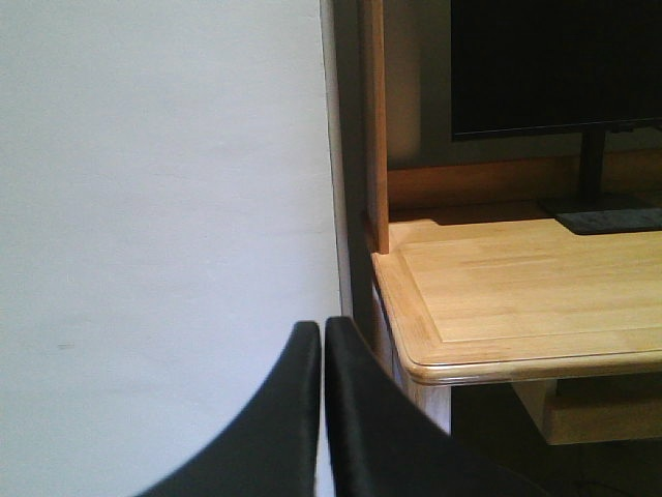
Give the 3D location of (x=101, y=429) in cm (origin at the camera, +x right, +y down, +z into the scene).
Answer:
(-38.1, 35.2, 90.2)

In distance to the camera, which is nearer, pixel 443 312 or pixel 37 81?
pixel 443 312

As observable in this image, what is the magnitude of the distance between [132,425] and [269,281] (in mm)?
366

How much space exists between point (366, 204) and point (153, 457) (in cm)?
58.7

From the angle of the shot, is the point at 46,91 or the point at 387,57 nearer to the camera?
the point at 46,91

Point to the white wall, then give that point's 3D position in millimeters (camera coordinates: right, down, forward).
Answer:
(156, 207), at (-248, -29, 777)

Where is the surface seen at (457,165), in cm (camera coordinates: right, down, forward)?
(26.0, -11.7, 97.5)

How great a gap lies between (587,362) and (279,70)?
0.52m

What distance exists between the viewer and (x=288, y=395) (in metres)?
0.08

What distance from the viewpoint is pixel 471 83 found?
78.3 cm

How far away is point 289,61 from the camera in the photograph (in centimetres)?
71.1

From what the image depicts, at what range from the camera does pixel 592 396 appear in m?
0.53

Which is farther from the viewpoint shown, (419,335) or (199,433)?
(199,433)

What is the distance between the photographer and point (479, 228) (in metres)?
0.85

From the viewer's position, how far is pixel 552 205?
3.011 ft

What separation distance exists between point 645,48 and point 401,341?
0.60m

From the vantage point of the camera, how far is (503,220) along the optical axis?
0.89 metres

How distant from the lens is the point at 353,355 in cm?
9.7
